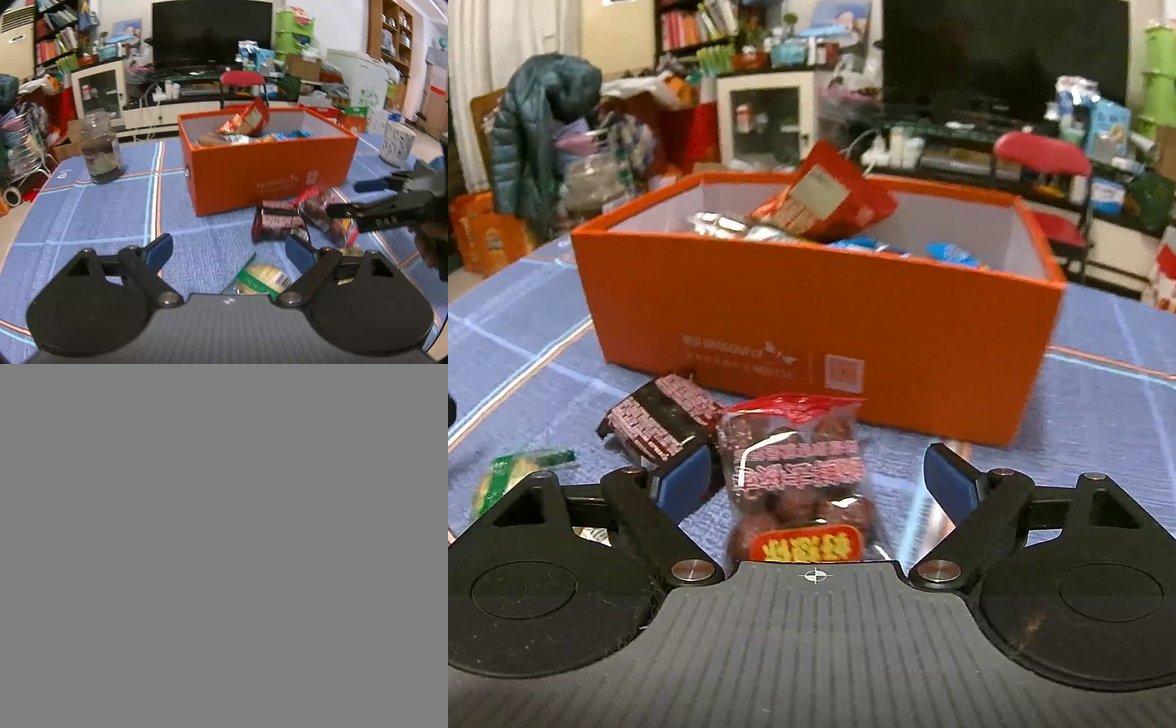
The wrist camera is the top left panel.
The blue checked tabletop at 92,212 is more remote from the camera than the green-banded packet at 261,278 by 0.10 meters.
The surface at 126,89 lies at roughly 1.35 meters from the camera.
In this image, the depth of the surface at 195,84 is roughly 1.46 meters.
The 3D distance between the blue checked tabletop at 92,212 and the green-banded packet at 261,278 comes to 0.28 meters.
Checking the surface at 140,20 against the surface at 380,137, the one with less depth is the surface at 380,137.
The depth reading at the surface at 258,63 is 1.42 meters.
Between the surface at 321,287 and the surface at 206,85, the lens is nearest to the surface at 321,287.
